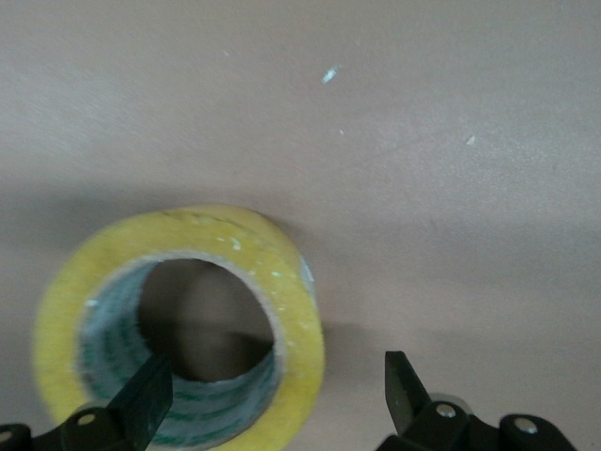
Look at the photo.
**Question:** Roughly how far is point (302, 405) from point (22, 101) in the actual scene?
**Answer:** 17.0cm

**Question:** Depth comparison between the tape at (178, 324) and point (302, 405): which is farther?
**Answer:** The tape at (178, 324)

**Question:** distance point (457, 293) and the tape at (178, 324)
**Answer:** 13.0cm

**Question:** Has point (22, 101) got more than 30cm of space between it and the camera? (Y/N)
**Answer:** N

**Question:** Distance of point (436, 389) from the lens?
**Answer:** 17.0cm

**Question:** Find the distance between point (62, 203) and the camera.
**Answer:** 15.7cm

**Question:** what is distance of point (457, 293) to the camera
**Answer:** 16.3cm

**Question:** Tell me how far into the scene point (303, 300) sits, measured from the camera.
**Answer:** 13.3cm

